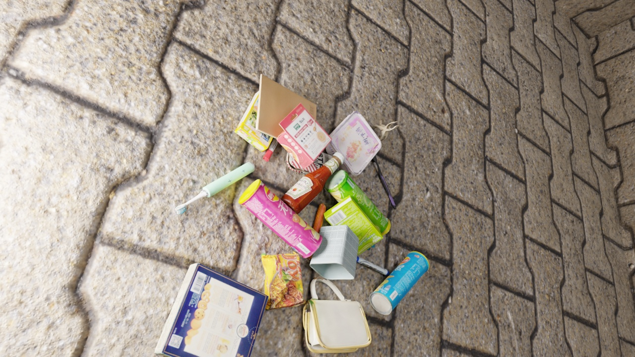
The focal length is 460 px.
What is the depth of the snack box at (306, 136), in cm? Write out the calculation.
Opposite edges: (285, 116), (319, 155)
Real size across the line of sight: about 12.9 cm
Size in the image = sqrt((319 - 285)^2 + (155 - 116)^2) = 52 px
Distance = focal length * real size / size in the image = 460 * 12.9 / 52 = 114.1 cm
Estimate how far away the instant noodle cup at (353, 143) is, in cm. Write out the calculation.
Opposite edges: (362, 116), (328, 153)
Real size across the line of sight: about 14.4 cm
Size in the image = sqrt((362 - 328)^2 + (153 - 116)^2) = 50 px
Distance = focal length * real size / size in the image = 460 * 14.4 / 50 = 132.5 cm
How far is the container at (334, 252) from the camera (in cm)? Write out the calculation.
Opposite edges: (334, 225), (334, 279)
Real size across the line of sight: about 13.4 cm
Size in the image = 279 - 225 = 54 px
Distance = focal length * real size / size in the image = 460 * 13.4 / 54 = 114.1 cm
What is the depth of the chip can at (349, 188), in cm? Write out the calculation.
Opposite edges: (331, 176), (387, 232)
Real size across the line of sight: about 21.3 cm
Size in the image = sqrt((387 - 331)^2 + (232 - 176)^2) = 79 px
Distance = focal length * real size / size in the image = 460 * 21.3 / 79 = 124.0 cm
